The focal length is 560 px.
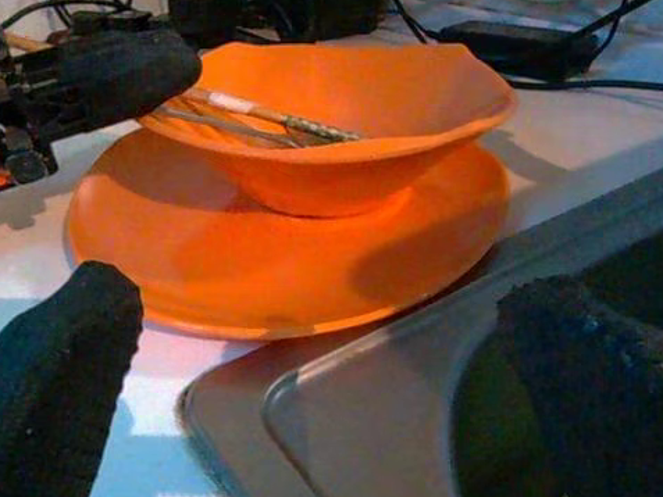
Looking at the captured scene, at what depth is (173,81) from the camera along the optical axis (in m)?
0.241

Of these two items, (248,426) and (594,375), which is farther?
(248,426)

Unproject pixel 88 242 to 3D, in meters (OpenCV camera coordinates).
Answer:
(-0.112, -0.003, 0.248)

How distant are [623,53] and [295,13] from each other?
333 mm

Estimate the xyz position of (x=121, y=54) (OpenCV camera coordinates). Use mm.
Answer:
(-89, -82, 229)

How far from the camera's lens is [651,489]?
0.070 m

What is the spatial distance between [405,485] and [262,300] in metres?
0.095

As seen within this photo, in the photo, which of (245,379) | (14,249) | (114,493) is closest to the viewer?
(114,493)

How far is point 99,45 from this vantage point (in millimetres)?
230

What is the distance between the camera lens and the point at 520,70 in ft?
1.679

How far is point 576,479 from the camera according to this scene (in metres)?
0.083

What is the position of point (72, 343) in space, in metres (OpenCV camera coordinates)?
(-0.034, 0.013, 0.072)

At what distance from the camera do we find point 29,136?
224 millimetres

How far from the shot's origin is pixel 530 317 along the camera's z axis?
0.318 ft

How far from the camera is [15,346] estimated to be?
0.069 meters

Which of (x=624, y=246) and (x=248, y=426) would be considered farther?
(x=624, y=246)

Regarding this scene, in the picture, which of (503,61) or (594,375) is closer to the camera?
(594,375)

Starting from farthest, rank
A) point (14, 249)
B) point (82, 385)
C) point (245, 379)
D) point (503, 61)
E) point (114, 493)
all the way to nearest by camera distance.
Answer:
point (503, 61), point (14, 249), point (245, 379), point (114, 493), point (82, 385)

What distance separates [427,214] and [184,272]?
0.125 m

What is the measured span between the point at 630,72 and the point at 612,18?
0.068 metres

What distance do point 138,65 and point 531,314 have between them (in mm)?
198

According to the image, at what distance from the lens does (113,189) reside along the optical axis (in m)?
0.293

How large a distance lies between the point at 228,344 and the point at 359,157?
8.9cm
